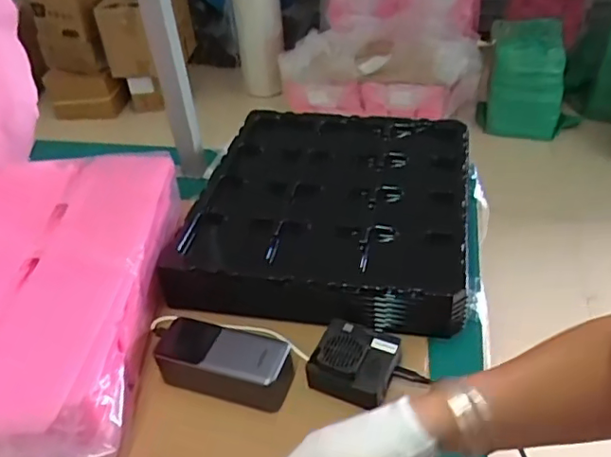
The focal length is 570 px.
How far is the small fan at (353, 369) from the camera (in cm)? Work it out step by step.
Opposite edges: (315, 348), (392, 377)
Physical span: about 8.1 cm
Span in the image = sqrt((392 - 315)^2 + (377 - 348)^2) = 82 px
Depth = focal length * physical span / span in the image = 570 * 8.1 / 82 = 56.3 cm
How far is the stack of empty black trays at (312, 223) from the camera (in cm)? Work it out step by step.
Opposite edges: (159, 256), (466, 254)
Physical span: about 39.4 cm
Span in the image = sqrt((466 - 159)^2 + (256 - 254)^2) = 307 px
Depth = focal length * physical span / span in the image = 570 * 39.4 / 307 = 73.2 cm
